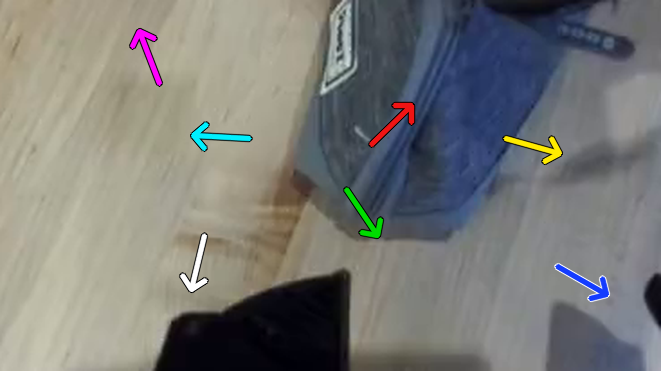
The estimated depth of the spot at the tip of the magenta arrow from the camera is 308 mm.
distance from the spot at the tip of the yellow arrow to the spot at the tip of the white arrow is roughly 175 mm
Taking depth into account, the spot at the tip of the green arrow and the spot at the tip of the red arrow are 90 mm apart.
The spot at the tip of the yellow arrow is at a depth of 300 mm.
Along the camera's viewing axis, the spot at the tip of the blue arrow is 280 mm out.
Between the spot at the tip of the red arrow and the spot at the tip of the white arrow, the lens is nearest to the spot at the tip of the red arrow.
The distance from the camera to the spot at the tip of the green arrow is 283 mm.
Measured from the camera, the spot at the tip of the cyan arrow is 293 mm away.
